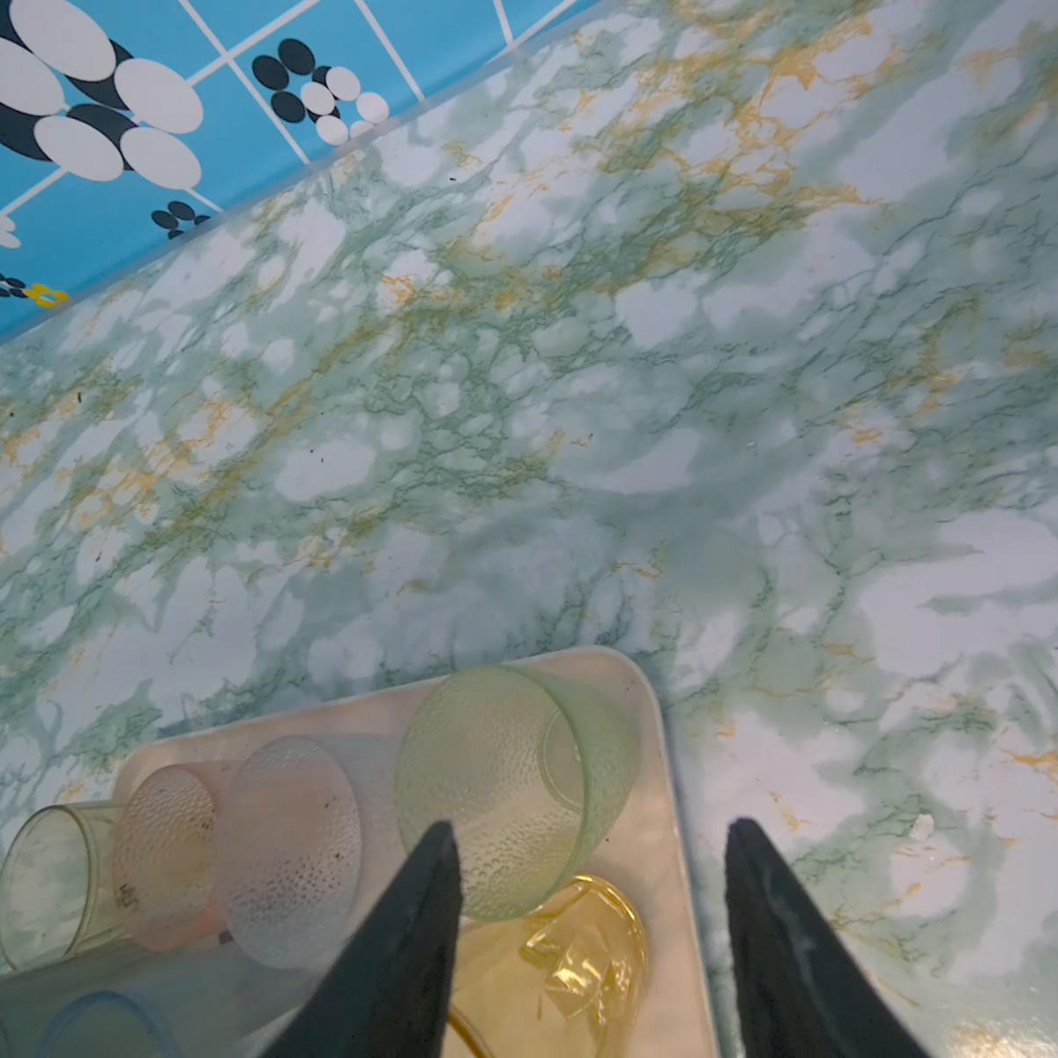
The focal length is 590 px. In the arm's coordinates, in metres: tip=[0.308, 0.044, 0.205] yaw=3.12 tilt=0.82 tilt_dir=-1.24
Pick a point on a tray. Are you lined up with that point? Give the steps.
Tray: at (639, 857)
Spot straight below the gripper: (732, 751)
Offset right in the image ~ -0.046 m
Offset up in the image ~ -0.044 m
Image right, in the arm's axes = (cos(yaw), sin(yaw)) = (cos(3.12), sin(3.12)) = (-1.000, 0.022)
Image up, in the arm's axes = (-sin(yaw), cos(yaw)) = (-0.022, -1.000)
Move = offset right * image right + offset up * image up = -0.046 * (-1.000, 0.022) + (-0.044) * (-0.022, -1.000) = (0.047, 0.043) m
Target = tip + move = (0.308, 0.044) + (0.047, 0.043) = (0.355, 0.087) m
Distance to move = sqrt(0.047**2 + 0.043**2) = 0.064 m
Lined up (within 0.02 m)? 0.064 >= 0.02, so no
